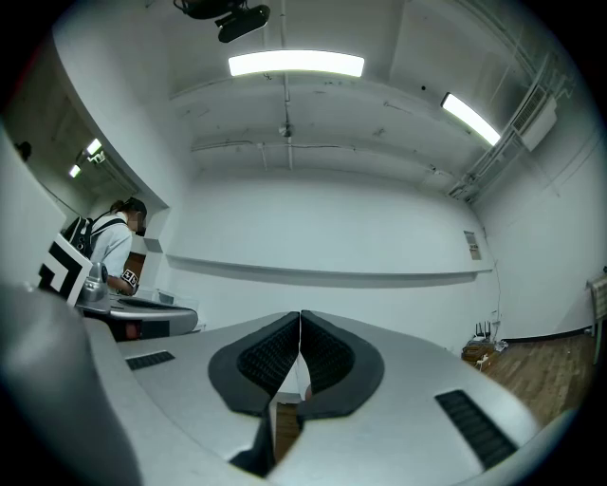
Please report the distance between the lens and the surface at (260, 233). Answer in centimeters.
164.3 cm
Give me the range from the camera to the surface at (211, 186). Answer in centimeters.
196.0 cm
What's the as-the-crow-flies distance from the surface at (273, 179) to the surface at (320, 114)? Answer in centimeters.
111.2 cm
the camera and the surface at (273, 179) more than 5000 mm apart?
No
